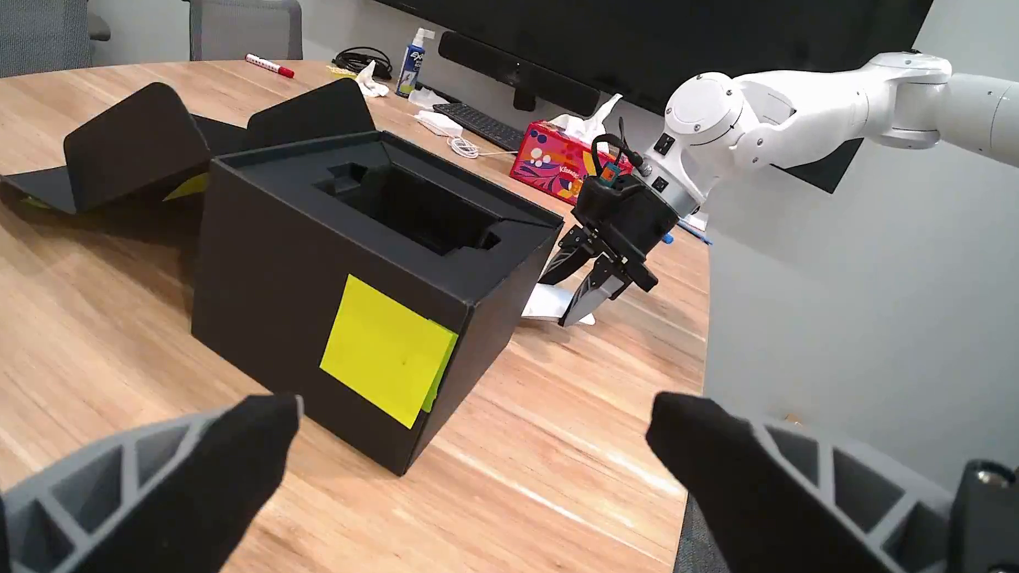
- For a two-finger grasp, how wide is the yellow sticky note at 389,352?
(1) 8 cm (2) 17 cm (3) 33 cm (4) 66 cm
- 1
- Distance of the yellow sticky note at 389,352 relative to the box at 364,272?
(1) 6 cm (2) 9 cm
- 1
